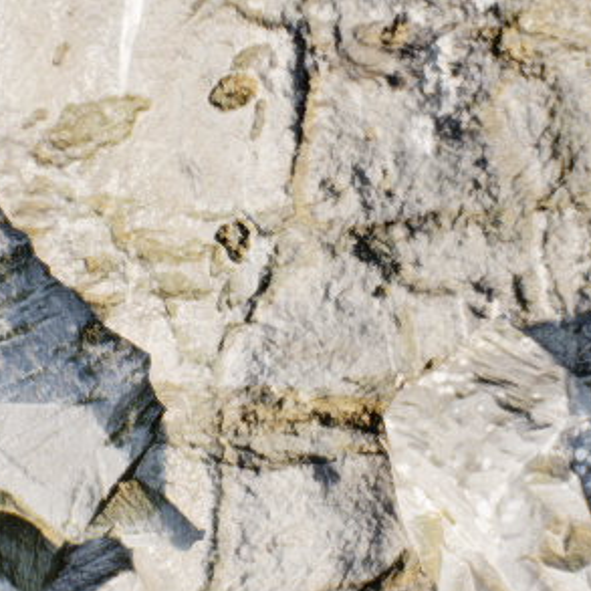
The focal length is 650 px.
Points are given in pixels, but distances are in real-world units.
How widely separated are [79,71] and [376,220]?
3497 millimetres

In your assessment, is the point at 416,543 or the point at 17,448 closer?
the point at 17,448

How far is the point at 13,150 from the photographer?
6.73 m

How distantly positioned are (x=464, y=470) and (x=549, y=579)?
1569 millimetres

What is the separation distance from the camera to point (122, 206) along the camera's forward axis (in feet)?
22.2

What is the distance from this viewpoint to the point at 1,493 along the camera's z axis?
281 inches

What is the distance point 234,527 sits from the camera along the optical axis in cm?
790

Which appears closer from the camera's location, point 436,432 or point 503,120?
point 503,120

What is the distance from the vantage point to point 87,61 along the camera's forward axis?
6.33m

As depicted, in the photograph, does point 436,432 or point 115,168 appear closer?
point 115,168

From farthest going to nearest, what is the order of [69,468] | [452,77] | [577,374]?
1. [577,374]
2. [69,468]
3. [452,77]

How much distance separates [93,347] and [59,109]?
8.58 ft

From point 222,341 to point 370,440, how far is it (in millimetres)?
2282

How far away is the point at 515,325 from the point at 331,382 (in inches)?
84.1

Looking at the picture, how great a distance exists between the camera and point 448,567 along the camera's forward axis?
7.85 metres

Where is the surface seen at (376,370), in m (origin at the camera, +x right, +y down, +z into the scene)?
(0.87, 0.81, 7.57)

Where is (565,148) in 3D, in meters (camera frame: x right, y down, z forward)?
(2.85, -1.61, 7.12)

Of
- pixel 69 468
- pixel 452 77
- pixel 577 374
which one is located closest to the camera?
pixel 452 77

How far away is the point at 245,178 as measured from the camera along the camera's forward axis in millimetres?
6471

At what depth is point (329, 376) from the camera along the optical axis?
745 centimetres

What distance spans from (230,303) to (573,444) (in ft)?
12.2

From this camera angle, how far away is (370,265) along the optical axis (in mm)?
7118

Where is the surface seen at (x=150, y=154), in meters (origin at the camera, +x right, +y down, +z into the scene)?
(-1.54, -1.50, 6.54)
